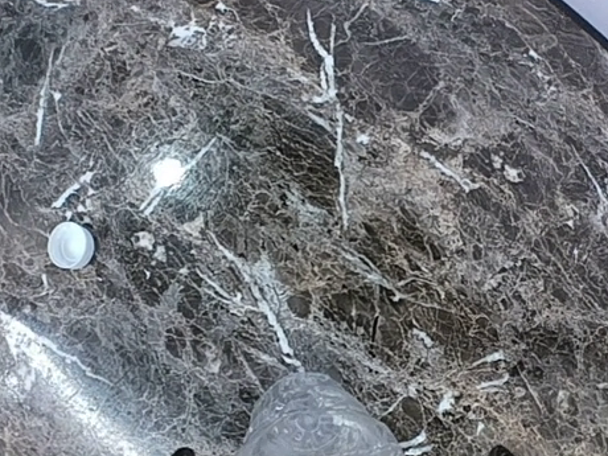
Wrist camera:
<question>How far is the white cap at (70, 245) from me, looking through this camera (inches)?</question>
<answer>11</answer>
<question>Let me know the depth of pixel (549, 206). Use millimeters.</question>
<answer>291</answer>
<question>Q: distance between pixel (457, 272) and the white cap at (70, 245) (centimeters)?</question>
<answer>26</answer>
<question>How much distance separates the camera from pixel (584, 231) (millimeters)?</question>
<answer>287</answer>
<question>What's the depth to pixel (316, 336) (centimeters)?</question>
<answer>28</answer>
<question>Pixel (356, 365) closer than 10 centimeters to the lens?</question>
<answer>nope</answer>
